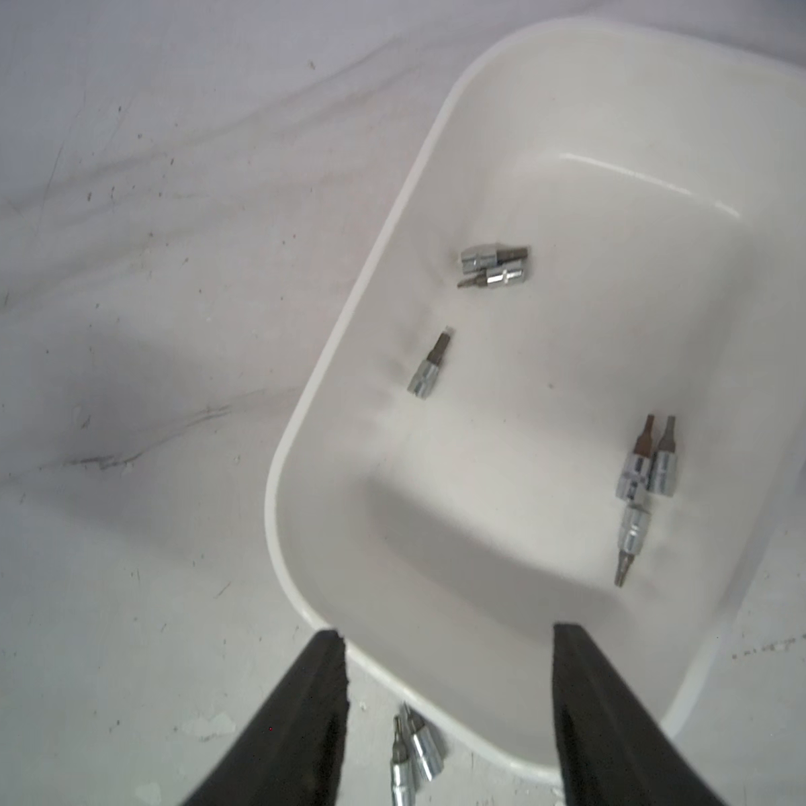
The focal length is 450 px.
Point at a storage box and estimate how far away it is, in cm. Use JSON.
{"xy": [680, 315], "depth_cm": 21.3}
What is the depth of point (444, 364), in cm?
23.6
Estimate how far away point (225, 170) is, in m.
0.29
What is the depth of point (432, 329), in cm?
23.7
